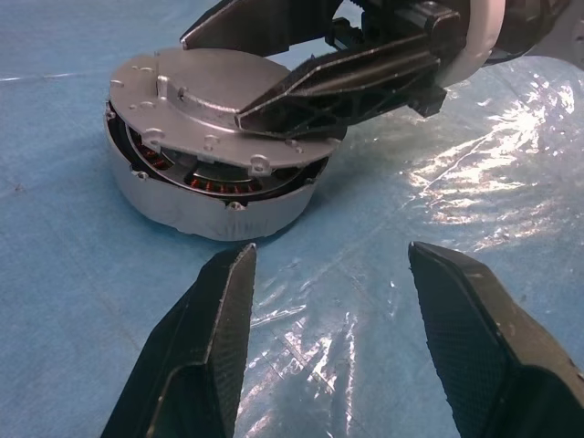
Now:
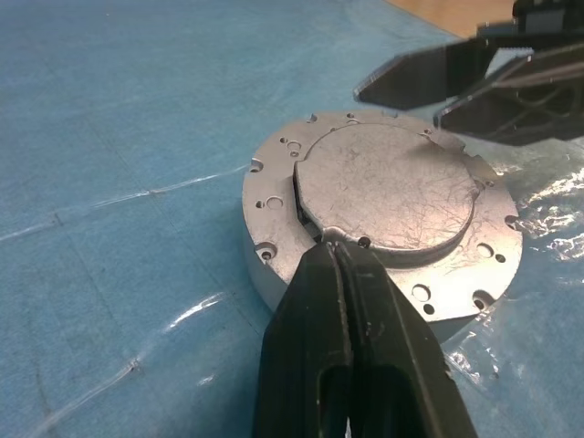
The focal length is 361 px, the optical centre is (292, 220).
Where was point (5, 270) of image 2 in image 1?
out of view
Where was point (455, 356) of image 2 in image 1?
hidden
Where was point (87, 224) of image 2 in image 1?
out of view
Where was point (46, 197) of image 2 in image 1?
out of view
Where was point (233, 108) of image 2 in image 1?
[127, 20]
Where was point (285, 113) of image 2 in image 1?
[175, 30]
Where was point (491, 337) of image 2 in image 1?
hidden
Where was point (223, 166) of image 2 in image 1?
[111, 64]
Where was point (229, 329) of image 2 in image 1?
[99, 171]
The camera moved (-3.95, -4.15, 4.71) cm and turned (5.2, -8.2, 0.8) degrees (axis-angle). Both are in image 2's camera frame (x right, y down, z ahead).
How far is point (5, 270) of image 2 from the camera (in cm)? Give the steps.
In image 1: out of view, so can't triangulate
Depth ≈ 11.8 cm
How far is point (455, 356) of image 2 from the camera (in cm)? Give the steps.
In image 1: hidden, so can't triangulate
Depth ≈ 12.1 cm
